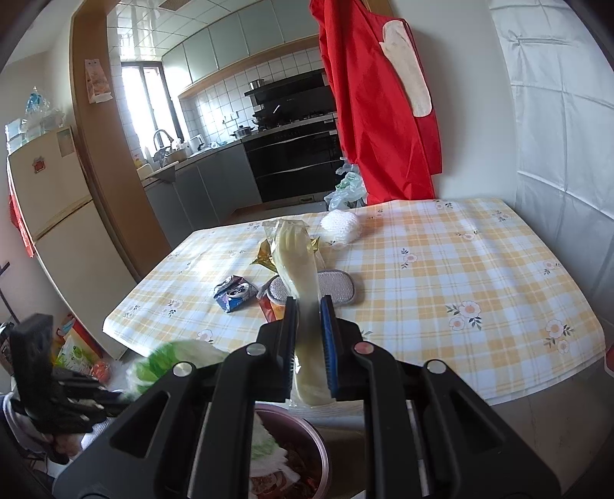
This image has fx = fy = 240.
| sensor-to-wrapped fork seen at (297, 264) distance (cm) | 13.8 |
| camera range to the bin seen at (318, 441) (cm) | 28.5 |
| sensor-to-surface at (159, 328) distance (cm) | 45.3 |
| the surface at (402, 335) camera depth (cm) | 31.5 |
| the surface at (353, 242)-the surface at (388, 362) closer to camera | surface at (388, 362) |
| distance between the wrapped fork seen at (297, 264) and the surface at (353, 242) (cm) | 44.7 |
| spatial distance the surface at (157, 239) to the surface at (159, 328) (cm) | 113.5 |
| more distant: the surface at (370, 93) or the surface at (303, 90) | surface at (303, 90) |
